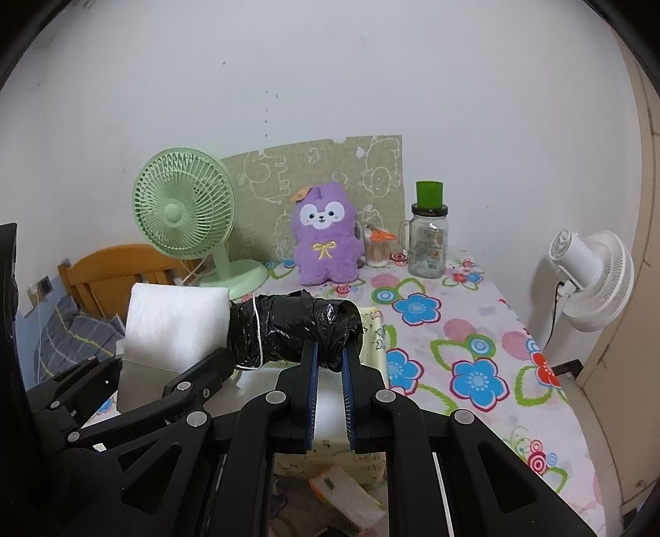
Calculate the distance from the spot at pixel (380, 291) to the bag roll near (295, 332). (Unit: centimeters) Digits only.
35.6
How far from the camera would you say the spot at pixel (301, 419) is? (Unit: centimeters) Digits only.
6.9
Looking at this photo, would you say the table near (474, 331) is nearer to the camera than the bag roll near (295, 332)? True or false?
false
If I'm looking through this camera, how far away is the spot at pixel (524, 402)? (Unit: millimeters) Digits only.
210
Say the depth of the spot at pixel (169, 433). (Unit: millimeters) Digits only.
53
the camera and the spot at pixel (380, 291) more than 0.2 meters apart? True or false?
true
